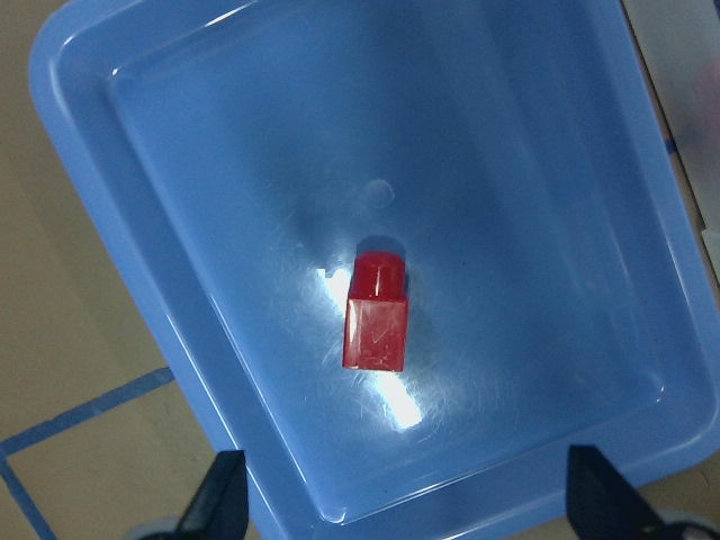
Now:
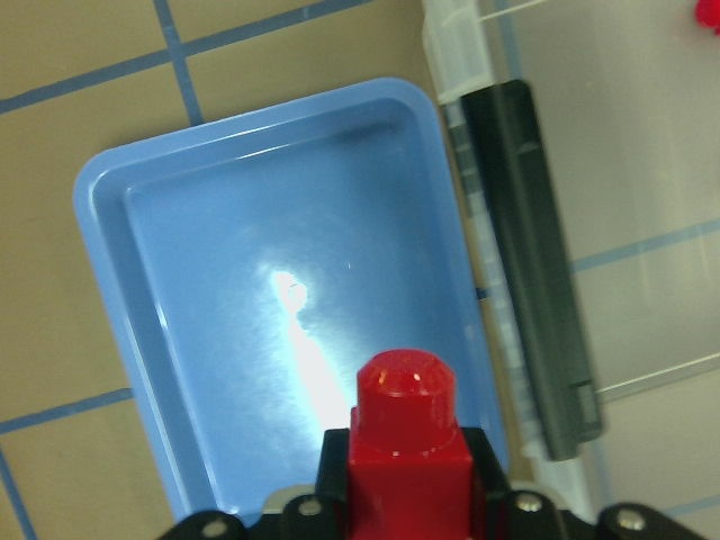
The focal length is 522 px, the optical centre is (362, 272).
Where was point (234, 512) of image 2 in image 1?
[340, 517]
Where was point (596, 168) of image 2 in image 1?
out of view
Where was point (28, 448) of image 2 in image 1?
[50, 468]
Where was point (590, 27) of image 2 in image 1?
out of view
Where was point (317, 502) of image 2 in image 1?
on the gripper
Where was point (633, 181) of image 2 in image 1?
out of view
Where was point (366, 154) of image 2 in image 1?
out of view
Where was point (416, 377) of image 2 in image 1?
moved
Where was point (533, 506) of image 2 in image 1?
on the gripper
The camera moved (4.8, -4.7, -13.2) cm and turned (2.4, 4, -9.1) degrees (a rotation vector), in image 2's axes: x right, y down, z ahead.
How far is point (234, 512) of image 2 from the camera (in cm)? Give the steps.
Same point in image 1: (340, 517)
Lens distortion: small
With the camera's turn undone = (340, 517) rotated by (-2.4, -4, 9.1) degrees = (261, 537)
Disparity in x = 261 - 234 = 27 px
Pixels from centre = 261 - 362 = -101 px
Depth = (focal length * move right - pixels from centre * move ahead) / disparity = (522 * 4.8 - (-101) * (-13.2)) / 27 = (2505.6 - 1333.2) / 27 = 1172.4 / 27 = 43.4 cm
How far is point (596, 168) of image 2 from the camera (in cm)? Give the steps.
Same point in image 1: out of view, so can't triangulate
Depth ~ 40.1 cm
